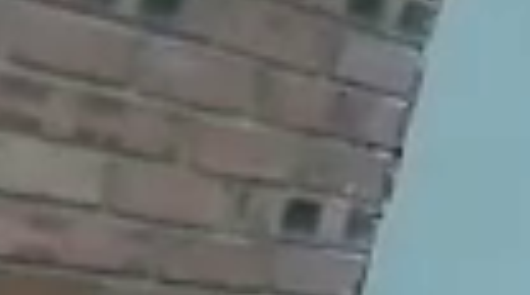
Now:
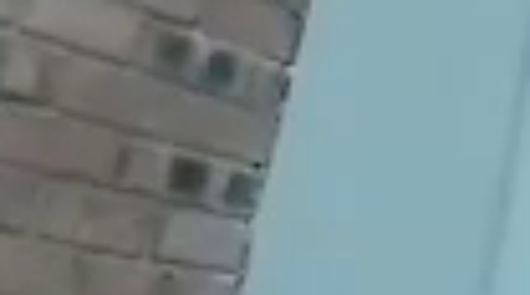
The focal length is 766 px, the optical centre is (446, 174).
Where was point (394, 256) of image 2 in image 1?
out of view
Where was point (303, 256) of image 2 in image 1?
[476, 80]
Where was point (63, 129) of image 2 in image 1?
out of view
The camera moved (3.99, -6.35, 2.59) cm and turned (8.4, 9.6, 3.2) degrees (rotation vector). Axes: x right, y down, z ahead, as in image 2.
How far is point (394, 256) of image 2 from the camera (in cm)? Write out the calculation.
In image 1: out of view, so can't triangulate
Depth ≈ 66.7 cm
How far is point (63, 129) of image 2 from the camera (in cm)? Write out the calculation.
In image 1: out of view, so can't triangulate
Depth ≈ 69.6 cm
